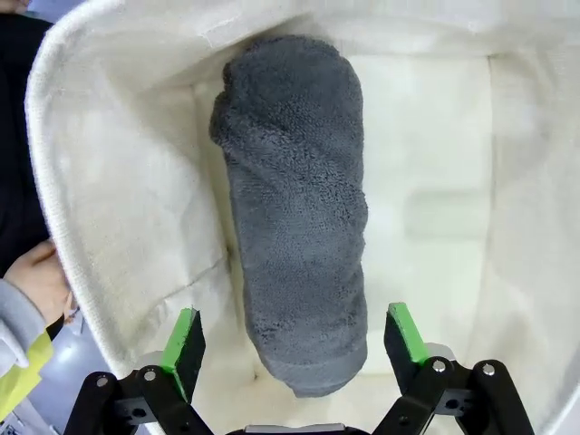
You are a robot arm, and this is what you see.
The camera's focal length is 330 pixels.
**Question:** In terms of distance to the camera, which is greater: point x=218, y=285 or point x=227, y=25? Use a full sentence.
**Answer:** Of point x=218, y=285 and point x=227, y=25, the more distant from the viewpoint is point x=218, y=285.

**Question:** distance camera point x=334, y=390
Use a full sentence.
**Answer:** The depth of point x=334, y=390 is 193 mm.

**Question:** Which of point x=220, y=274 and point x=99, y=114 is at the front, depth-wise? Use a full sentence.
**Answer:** Of point x=220, y=274 and point x=99, y=114, nearest the camera position is point x=99, y=114.

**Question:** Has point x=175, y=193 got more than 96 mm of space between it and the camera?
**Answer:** Yes.

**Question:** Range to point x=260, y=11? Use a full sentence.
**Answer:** Relative to the camera, point x=260, y=11 sits at a depth of 112 mm.

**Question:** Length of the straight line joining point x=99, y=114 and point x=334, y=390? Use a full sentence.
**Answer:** From point x=99, y=114 to point x=334, y=390 it is 202 mm.

